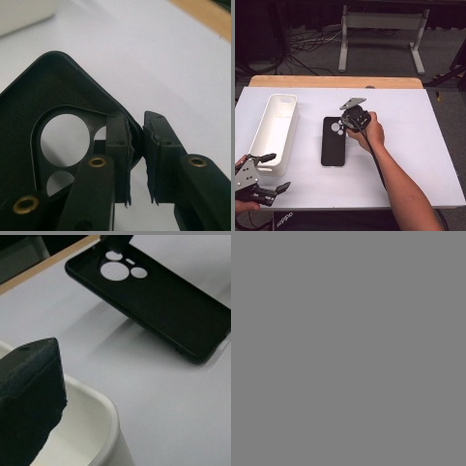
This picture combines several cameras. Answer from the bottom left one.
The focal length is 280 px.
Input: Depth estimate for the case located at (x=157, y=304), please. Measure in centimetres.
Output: 26.9 centimetres.
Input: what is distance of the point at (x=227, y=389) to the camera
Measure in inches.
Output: 8.3 inches.
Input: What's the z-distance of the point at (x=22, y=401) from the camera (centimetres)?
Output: 7.8 centimetres.
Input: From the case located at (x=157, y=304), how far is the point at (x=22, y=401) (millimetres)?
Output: 210 millimetres.
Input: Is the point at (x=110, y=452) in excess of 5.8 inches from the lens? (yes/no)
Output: No.
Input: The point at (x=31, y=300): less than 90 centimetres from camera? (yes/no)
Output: Yes.
